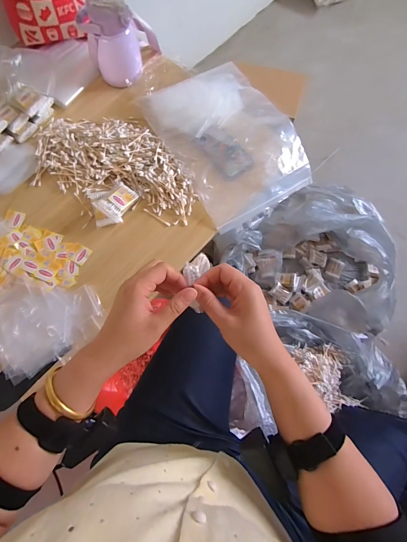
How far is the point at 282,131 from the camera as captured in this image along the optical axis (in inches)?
26.96

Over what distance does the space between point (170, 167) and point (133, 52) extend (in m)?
0.303

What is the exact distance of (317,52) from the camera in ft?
4.709

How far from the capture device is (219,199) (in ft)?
2.094

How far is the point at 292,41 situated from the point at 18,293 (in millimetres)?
1705

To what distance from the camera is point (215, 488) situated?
1.013ft

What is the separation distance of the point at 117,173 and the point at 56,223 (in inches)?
6.57

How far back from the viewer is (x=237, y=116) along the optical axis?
26.46 inches

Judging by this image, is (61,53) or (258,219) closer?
(61,53)

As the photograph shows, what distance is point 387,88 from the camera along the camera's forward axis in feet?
4.587

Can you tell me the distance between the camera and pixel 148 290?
0.331m

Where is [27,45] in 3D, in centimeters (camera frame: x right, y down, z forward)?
(-43.4, -55.5, 69.7)

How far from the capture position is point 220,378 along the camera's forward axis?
541 mm

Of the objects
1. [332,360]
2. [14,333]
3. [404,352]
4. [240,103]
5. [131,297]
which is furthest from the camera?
[404,352]

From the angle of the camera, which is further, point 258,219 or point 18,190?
point 258,219

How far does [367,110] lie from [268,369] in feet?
5.289

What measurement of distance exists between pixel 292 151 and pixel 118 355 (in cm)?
59.7

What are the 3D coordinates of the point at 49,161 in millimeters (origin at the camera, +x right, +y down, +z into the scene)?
(-339, -241, 632)

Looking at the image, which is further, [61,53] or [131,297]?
[61,53]

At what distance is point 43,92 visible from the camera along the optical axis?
2.078ft

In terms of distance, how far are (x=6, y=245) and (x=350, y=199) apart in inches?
42.85

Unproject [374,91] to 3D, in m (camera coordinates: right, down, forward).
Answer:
(0.814, -0.857, 1.418)

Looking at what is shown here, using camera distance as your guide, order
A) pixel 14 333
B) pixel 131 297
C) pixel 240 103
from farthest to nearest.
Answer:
1. pixel 240 103
2. pixel 14 333
3. pixel 131 297
